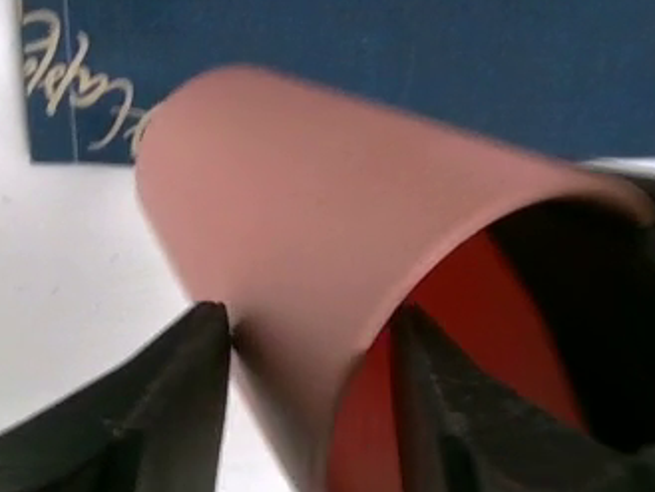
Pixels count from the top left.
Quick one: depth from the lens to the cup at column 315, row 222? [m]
about 0.144m
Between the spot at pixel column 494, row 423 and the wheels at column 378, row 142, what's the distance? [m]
wheels not visible
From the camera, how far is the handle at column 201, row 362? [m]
not in frame
